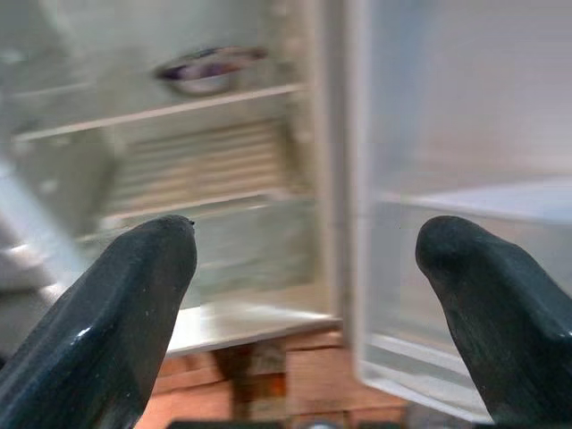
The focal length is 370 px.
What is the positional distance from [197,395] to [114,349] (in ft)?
2.72

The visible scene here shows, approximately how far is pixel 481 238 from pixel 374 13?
0.723 feet

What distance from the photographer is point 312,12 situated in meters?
0.30

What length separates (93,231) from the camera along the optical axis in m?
0.59

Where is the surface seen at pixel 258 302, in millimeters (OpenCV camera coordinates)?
(-59, 177, 729)

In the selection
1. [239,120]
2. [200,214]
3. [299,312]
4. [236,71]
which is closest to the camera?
[236,71]

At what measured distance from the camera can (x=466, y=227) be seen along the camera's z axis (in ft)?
0.29

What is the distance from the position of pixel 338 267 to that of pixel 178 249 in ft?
1.53

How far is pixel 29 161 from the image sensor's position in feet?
1.62

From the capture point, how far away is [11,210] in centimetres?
45.6

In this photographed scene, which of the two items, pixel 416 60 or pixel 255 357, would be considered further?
pixel 255 357

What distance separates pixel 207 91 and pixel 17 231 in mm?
307

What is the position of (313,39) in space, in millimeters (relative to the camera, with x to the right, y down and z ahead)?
(22, -156, 322)

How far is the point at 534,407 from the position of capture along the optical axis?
0.06 metres

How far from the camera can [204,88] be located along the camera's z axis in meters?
0.48

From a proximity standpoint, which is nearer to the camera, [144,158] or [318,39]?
[318,39]

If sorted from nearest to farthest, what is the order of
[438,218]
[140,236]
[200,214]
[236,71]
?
[140,236]
[438,218]
[236,71]
[200,214]

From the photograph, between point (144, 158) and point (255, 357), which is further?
point (255, 357)

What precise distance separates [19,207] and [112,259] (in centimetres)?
50.9

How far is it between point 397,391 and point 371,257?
26.3cm

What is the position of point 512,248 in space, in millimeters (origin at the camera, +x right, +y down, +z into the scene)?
(47, 7, 76)

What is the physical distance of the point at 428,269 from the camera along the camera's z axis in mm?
98

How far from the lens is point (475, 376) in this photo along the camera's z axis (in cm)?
8.0
